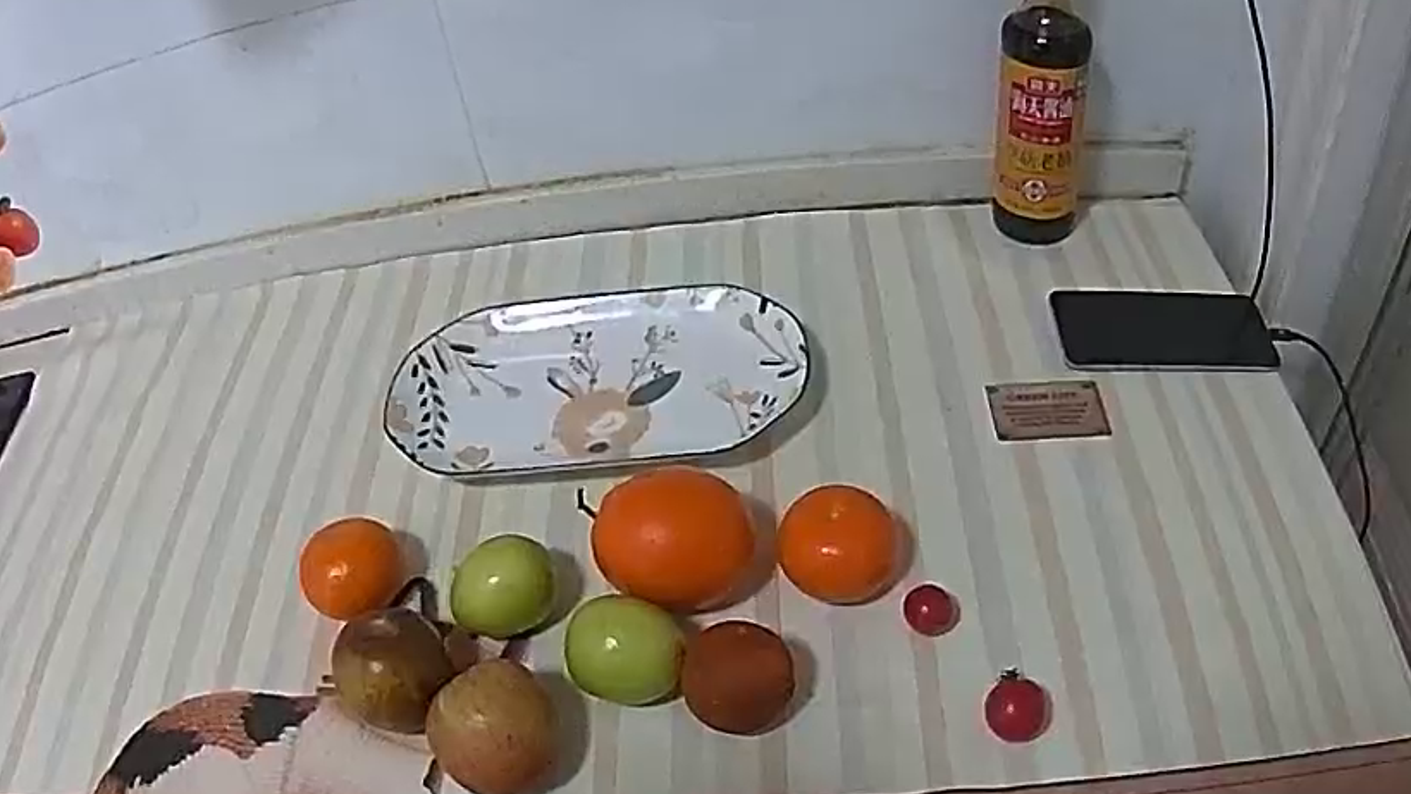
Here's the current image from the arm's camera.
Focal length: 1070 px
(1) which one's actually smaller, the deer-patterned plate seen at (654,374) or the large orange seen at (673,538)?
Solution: the large orange
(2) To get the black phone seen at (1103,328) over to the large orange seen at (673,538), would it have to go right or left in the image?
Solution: left
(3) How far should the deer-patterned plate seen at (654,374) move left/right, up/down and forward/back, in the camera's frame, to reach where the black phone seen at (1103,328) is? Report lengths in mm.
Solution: 298 mm to the right, 35 mm up, 12 mm back
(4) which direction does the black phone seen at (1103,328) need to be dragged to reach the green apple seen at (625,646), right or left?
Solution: left
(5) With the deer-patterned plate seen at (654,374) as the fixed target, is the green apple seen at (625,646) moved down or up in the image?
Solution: up
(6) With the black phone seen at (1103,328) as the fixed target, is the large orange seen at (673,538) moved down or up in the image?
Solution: up
